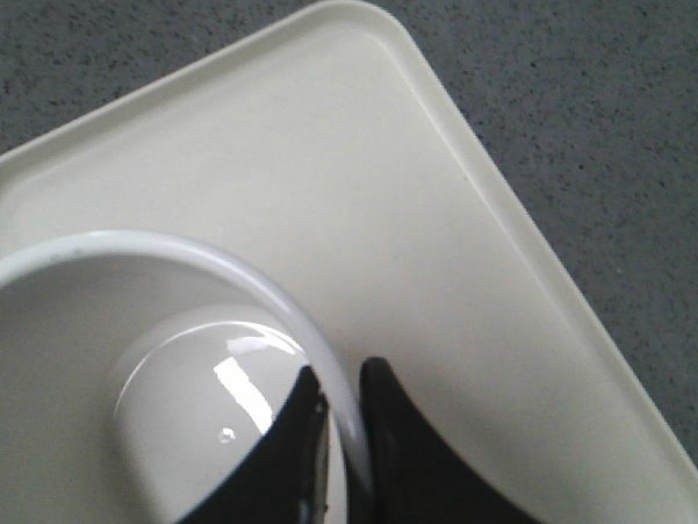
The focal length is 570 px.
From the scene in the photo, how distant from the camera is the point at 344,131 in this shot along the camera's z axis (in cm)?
27.4

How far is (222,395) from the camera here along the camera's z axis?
0.175 meters

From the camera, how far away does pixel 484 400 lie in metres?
0.257

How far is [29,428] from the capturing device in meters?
0.143

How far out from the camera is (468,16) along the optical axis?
295 mm

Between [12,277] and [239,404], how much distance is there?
8.2 cm

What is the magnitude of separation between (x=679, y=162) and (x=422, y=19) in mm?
149

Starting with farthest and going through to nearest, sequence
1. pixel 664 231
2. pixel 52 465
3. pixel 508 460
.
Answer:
pixel 664 231, pixel 508 460, pixel 52 465

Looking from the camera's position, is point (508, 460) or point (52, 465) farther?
point (508, 460)

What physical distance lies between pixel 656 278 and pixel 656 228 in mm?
25

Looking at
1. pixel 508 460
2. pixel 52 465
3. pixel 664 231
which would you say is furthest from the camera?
pixel 664 231

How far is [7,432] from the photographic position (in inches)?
5.37

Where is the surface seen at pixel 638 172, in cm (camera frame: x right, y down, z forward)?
(14.4, -4.5, 28.9)

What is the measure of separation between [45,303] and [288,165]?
0.157 m

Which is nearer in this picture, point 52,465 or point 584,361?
point 52,465

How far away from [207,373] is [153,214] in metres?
0.108

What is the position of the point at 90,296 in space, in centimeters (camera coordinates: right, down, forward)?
(-6.0, 0.8, 13.3)

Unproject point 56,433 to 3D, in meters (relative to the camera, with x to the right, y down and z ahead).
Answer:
(-0.077, 0.045, 0.151)

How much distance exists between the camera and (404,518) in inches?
2.62

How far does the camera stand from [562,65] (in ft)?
0.970

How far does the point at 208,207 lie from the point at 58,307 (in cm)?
13.5

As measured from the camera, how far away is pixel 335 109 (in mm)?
275
